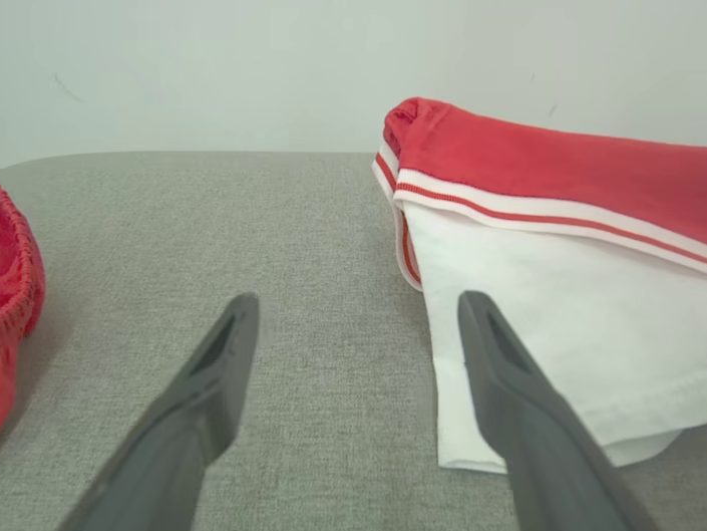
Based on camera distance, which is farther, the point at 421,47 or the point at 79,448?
the point at 421,47

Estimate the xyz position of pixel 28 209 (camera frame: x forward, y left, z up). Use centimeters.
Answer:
(36.7, 24.6, 4.3)

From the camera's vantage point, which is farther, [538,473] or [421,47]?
[421,47]

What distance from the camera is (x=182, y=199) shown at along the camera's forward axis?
367 millimetres

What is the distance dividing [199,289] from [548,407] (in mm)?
225

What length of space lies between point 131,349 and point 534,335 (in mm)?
184

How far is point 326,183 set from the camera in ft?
1.27

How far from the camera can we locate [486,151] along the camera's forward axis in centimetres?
23.0

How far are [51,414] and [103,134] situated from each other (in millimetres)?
539

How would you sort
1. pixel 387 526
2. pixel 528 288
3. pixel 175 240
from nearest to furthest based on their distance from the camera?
pixel 387 526 → pixel 528 288 → pixel 175 240

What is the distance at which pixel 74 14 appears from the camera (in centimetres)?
57.5

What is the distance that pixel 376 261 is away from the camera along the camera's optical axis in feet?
0.94

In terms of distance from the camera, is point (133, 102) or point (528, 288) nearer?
point (528, 288)

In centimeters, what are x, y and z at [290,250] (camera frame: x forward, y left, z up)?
(29.9, 3.8, 0.9)

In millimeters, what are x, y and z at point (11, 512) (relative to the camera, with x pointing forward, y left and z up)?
(169, 126, -91)

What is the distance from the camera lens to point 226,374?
0.08 m

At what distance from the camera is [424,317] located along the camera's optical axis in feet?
0.81

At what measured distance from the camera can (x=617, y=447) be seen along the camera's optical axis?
181mm

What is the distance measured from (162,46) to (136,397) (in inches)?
20.46

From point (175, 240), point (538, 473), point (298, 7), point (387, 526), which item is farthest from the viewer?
point (298, 7)

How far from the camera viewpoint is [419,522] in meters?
0.17

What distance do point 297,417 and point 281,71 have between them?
0.51 m

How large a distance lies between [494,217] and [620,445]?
0.10m
